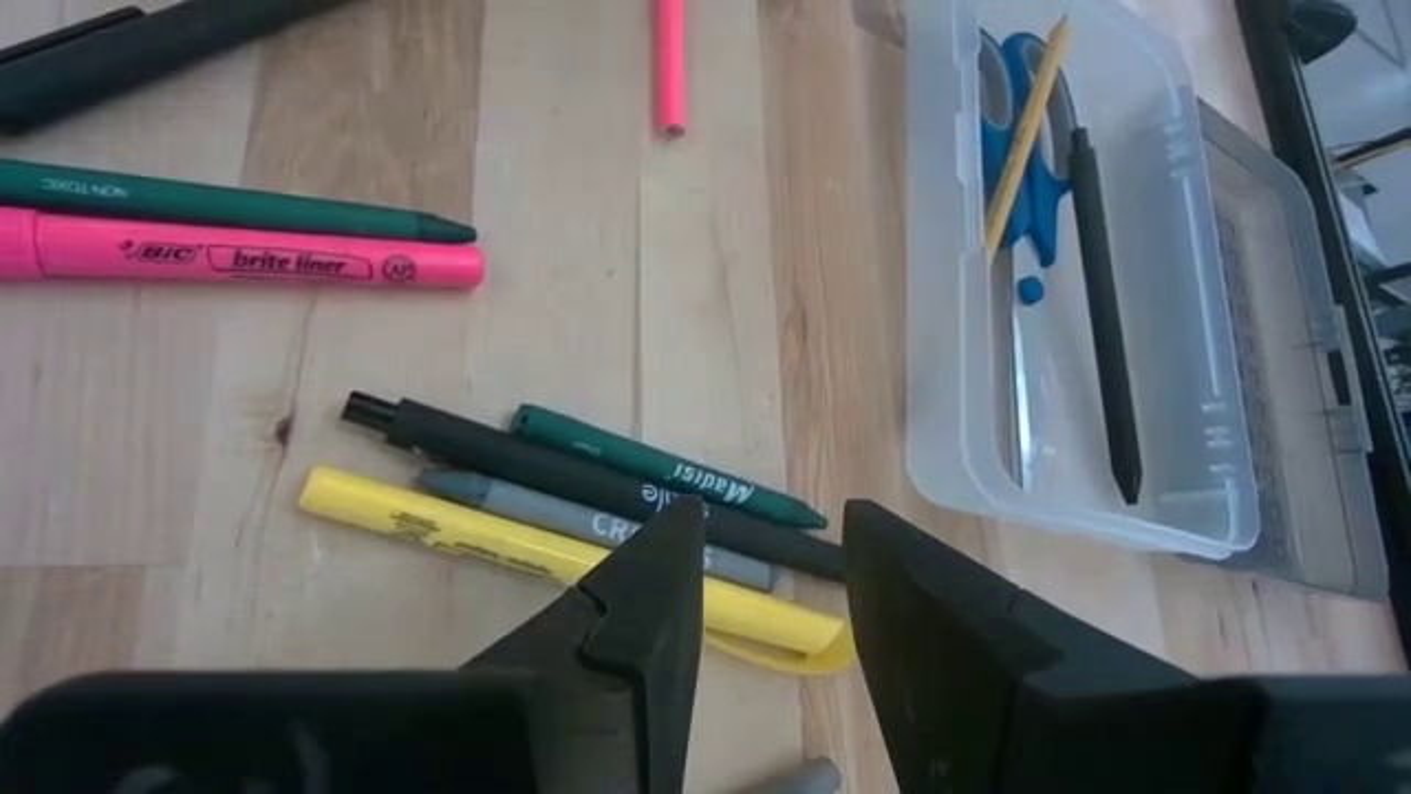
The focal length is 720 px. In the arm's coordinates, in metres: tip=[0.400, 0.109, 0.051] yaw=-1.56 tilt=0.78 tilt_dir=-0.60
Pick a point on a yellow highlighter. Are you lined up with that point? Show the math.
Yellow highlighter: pixel (554, 561)
Going straight down, the gripper lands at: (607, 546)
Gap right in the picture ≈ -0.015 m
Gap up in the picture ≈ -0.004 m
Picture right, in the arm's axes = (cos(yaw), sin(yaw)) = (cos(-1.56), sin(-1.56)) = (0.011, -1.000)
Picture up, in the arm's axes = (-sin(yaw), cos(yaw)) = (1.000, 0.011)
Move = gap right × picture right + gap up × picture up = -0.015 × (0.011, -1.000) + (-0.004) × (1.000, 0.011) = (-0.004, 0.015) m
Target = tip + move = (0.400, 0.109) + (-0.004, 0.015) = (0.396, 0.124) m
Length of the move = √((-0.004)² + 0.015²) = 0.016 m
Lined up (within 0.02 m)? 0.016 < 0.02, so yes
